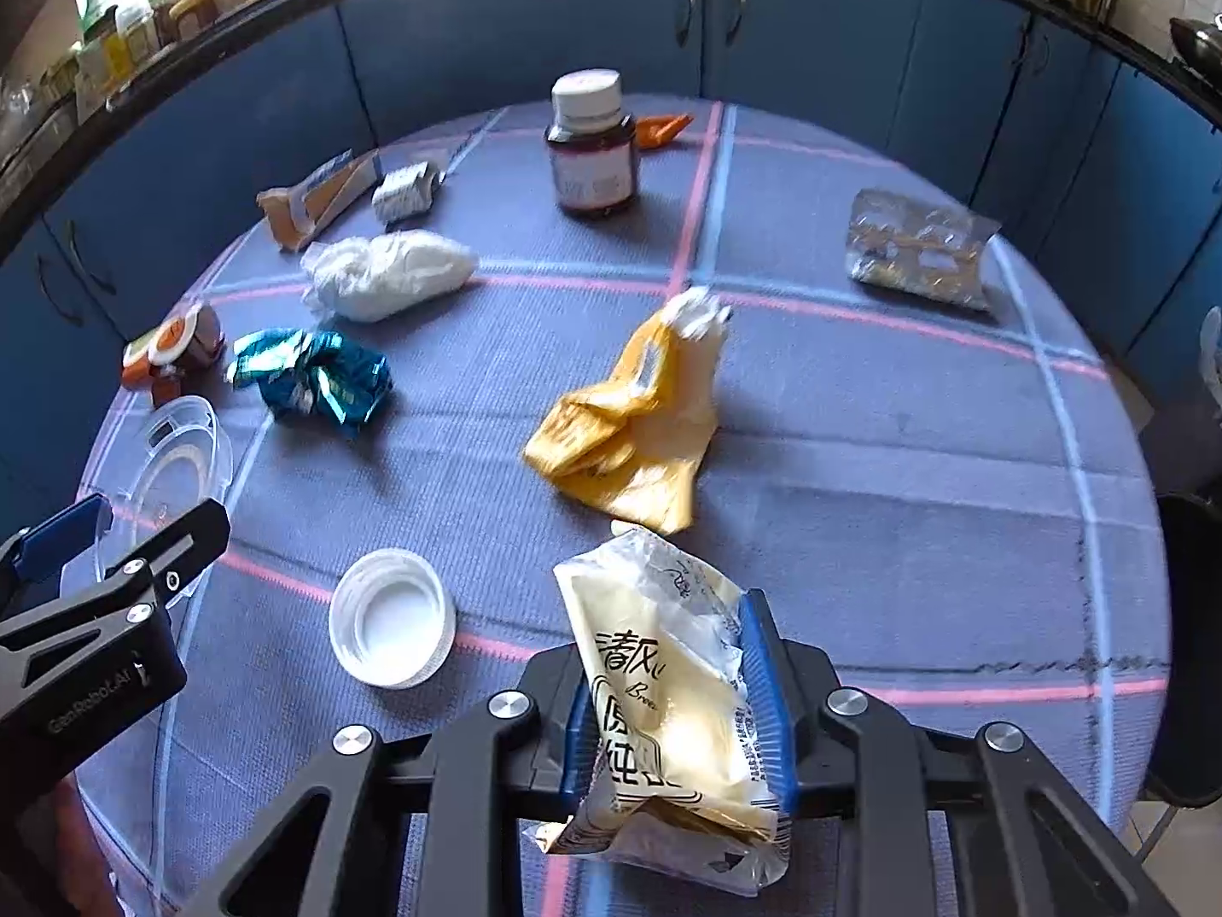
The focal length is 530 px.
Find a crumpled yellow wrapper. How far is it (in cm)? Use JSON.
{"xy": [631, 431], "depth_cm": 15.9}
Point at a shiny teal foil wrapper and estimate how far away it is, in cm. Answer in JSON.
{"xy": [316, 380], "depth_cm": 15.9}
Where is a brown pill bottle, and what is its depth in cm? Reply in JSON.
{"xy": [590, 149], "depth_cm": 20.1}
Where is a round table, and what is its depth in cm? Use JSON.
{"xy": [892, 491], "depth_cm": 16.3}
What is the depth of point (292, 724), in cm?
11.9
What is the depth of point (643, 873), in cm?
10.7
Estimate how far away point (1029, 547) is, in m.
0.15
